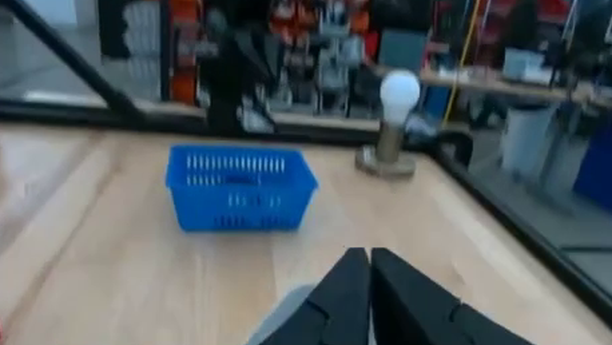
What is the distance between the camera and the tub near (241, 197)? 0.437m
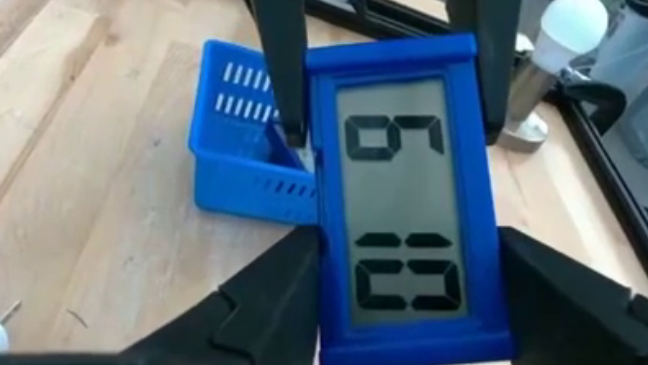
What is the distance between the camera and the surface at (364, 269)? 0.100m
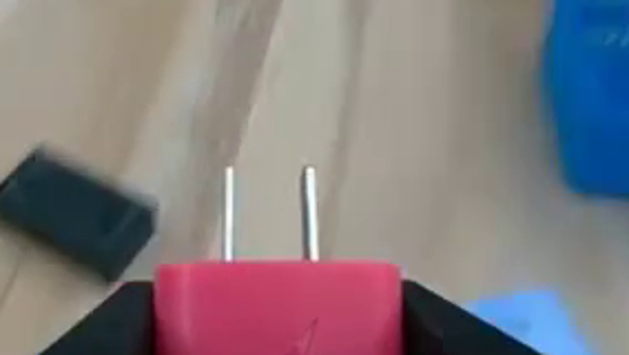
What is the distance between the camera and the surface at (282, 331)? 0.088m
